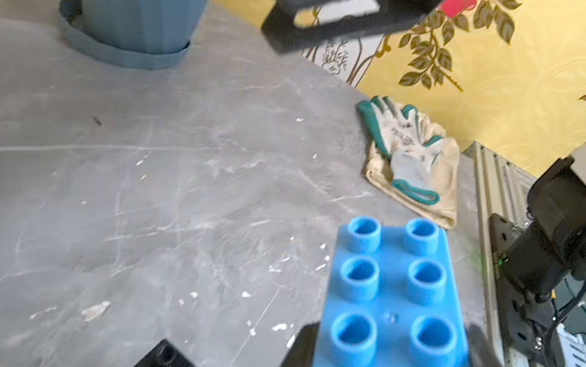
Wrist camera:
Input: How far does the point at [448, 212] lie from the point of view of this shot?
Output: 18.9 inches
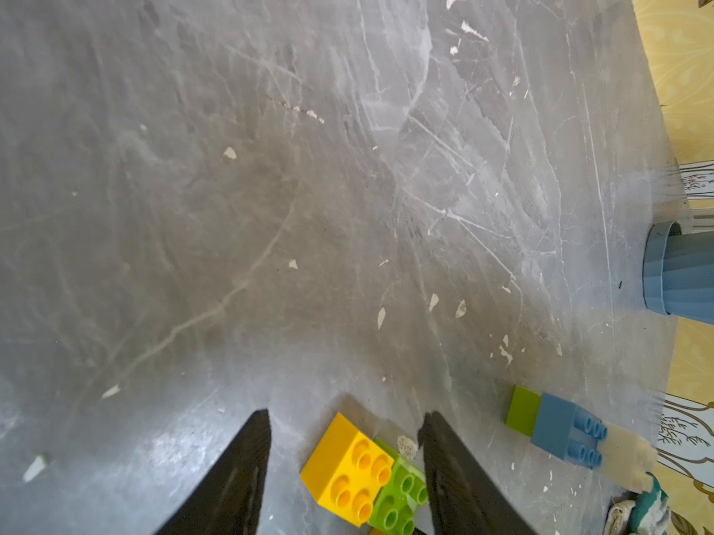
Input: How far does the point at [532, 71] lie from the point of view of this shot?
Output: 9.7 inches
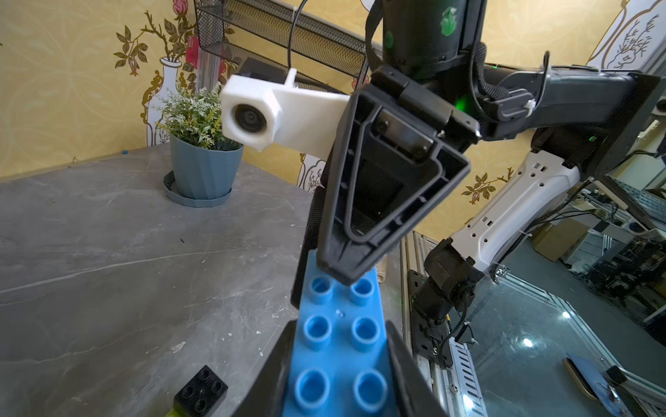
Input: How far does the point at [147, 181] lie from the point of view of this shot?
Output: 19.7 inches
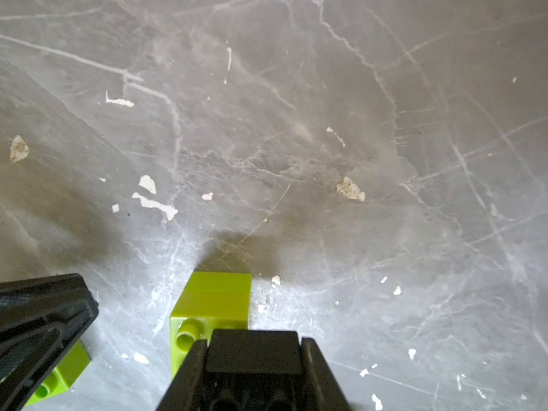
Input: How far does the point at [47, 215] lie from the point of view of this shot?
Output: 5.2 inches
